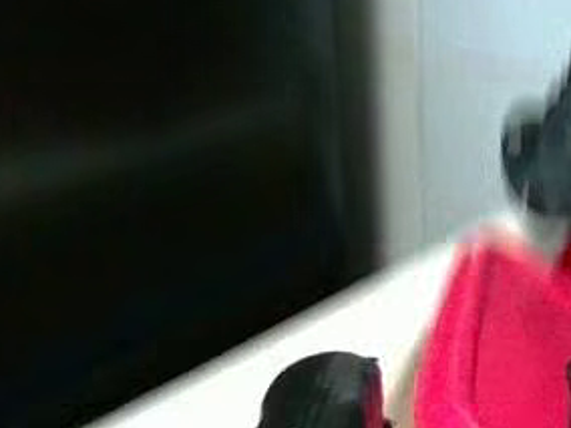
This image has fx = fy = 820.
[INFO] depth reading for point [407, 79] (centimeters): 56.1
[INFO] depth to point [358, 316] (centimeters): 33.8
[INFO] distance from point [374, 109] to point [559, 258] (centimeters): 28.7
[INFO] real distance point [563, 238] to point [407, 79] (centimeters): 29.7
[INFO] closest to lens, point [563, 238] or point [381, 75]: point [563, 238]
